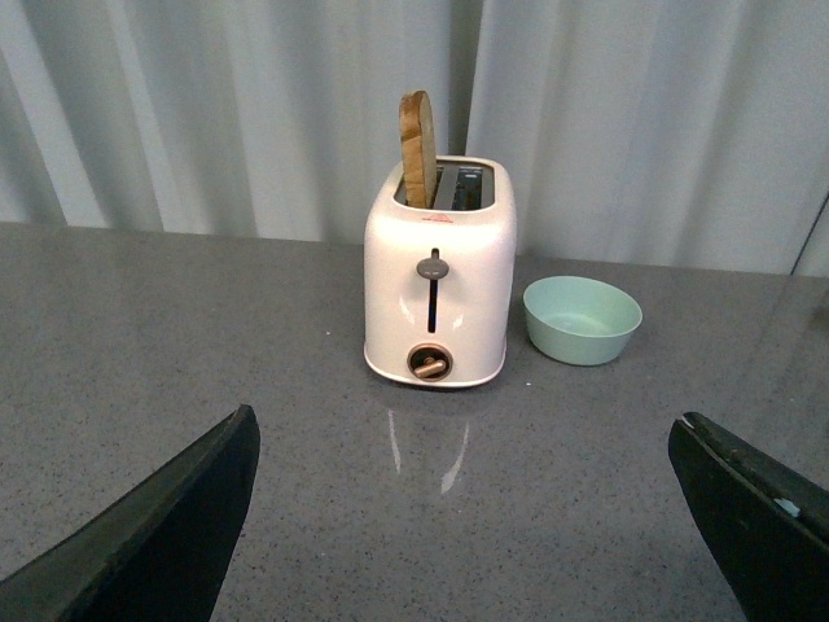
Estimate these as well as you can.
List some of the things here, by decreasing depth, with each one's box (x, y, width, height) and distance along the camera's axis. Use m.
- white curtain: [0, 0, 829, 275], 0.632 m
- mint green bowl: [523, 276, 119, 89], 0.582 m
- bread slice: [399, 91, 38, 118], 0.427 m
- white toaster: [364, 157, 153, 230], 0.401 m

